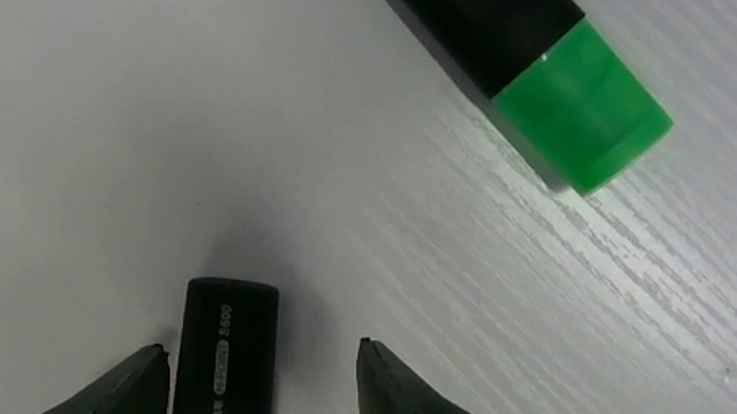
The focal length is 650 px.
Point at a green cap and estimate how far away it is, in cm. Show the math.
Location: (577, 103)
Edges: (539, 60), (629, 162)
Span in pixels = sqrt((629 - 539)^2 + (162 - 60)^2) = 136 px
Physical span: about 3.0 cm
Distance from the camera = focal length * physical span / span in pixels = 650 * 3.0 / 136 = 14.3 cm
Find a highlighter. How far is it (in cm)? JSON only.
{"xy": [527, 45], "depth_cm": 14.0}
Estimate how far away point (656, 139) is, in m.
0.141
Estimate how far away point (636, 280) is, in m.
0.161
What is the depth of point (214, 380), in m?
0.165
